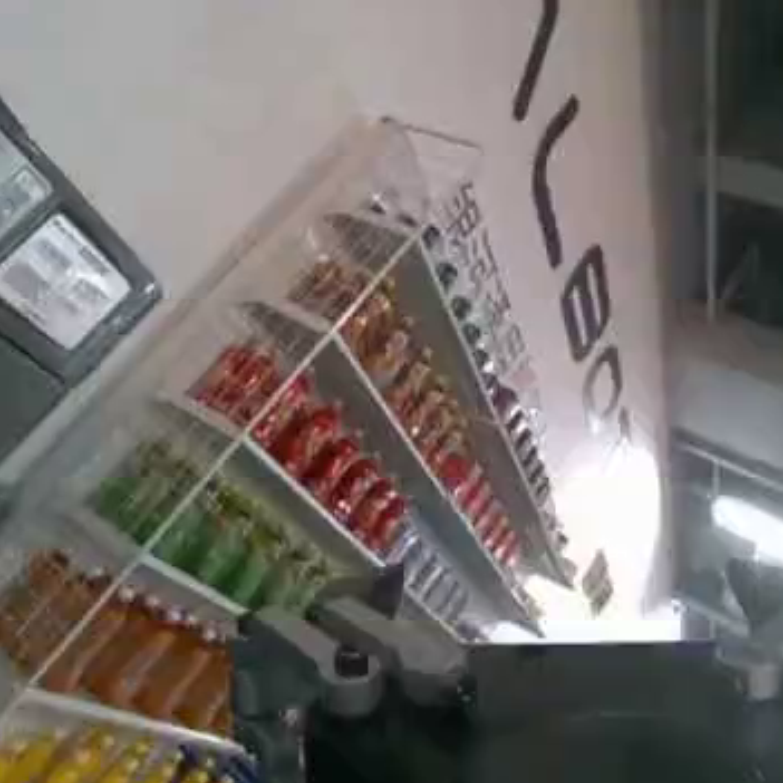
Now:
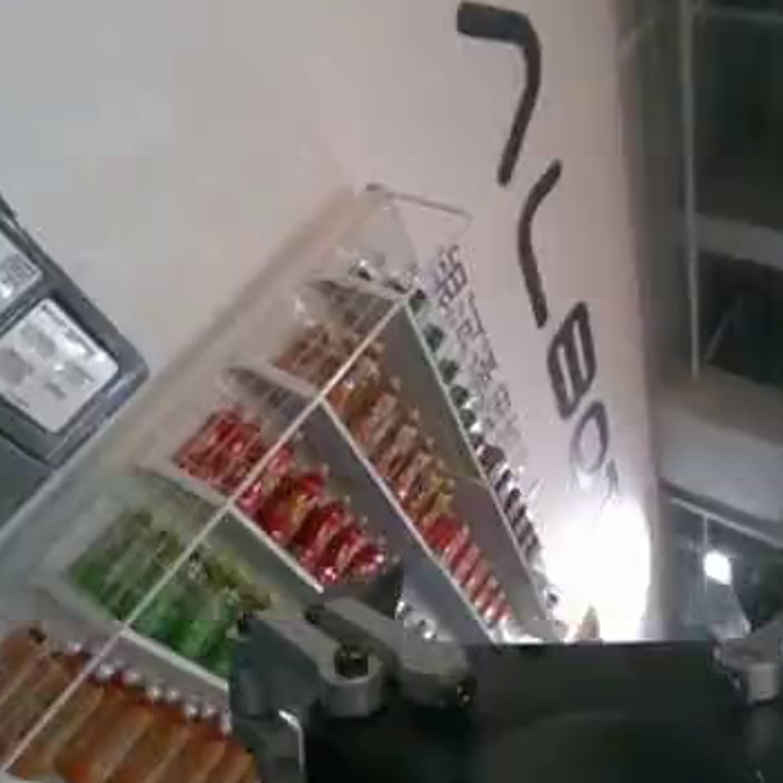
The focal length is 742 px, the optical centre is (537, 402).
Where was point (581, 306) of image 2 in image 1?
[596, 248]
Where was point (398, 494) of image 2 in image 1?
[410, 431]
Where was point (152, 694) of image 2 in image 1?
[173, 618]
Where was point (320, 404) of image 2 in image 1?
[333, 339]
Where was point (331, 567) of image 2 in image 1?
[345, 500]
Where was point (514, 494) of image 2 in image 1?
[525, 435]
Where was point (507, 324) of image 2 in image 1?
[521, 263]
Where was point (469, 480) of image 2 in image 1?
[481, 420]
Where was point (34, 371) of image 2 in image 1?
[48, 286]
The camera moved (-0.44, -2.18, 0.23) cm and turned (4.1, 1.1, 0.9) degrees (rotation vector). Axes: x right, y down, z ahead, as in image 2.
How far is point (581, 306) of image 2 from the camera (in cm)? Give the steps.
In image 1: (596, 248)
Lens distortion: small
With the camera's turn undone = (596, 248) rotated by (-4.1, -1.1, -0.9) degrees = (579, 302)
Disparity in y = 302 - 306 = -4 px, too small to triangulate
Depth by eye: about 353.8 cm
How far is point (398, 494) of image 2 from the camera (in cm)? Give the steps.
In image 1: (410, 431)
Lens distortion: small
With the camera's turn undone = (410, 431) rotated by (-4.1, -1.1, -0.9) degrees = (395, 487)
Disparity in y = 487 - 494 = -7 px, too small to triangulate
Depth by eye: about 222.5 cm
